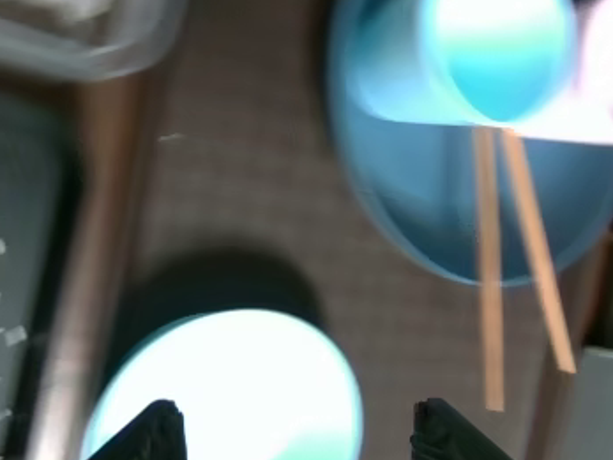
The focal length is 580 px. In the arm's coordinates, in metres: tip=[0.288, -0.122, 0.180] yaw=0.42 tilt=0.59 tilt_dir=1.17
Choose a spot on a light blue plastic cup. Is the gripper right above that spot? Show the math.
Light blue plastic cup: pixel (461, 53)
Going straight down, the gripper lands at: (110, 272)
Gap right in the picture ≈ 0.157 m
Gap up in the picture ≈ 0.105 m
Picture right, in the arm's axes = (cos(yaw), sin(yaw)) = (cos(0.42), sin(0.42)) = (0.913, 0.408)
Picture up, in the arm's axes = (-sin(yaw), cos(yaw)) = (-0.408, 0.913)
Move = gap right · picture right + gap up · picture up = 0.157 · (0.913, 0.408) + 0.105 · (-0.408, 0.913) = (0.101, 0.160) m
Goal = tip + move = (0.288, -0.122) + (0.101, 0.160) = (0.389, 0.038) m
Length of the move = √(0.101² + 0.160²) = 0.189 m
Lined up (within 0.02 m)? 0.189 ≥ 0.02, so no
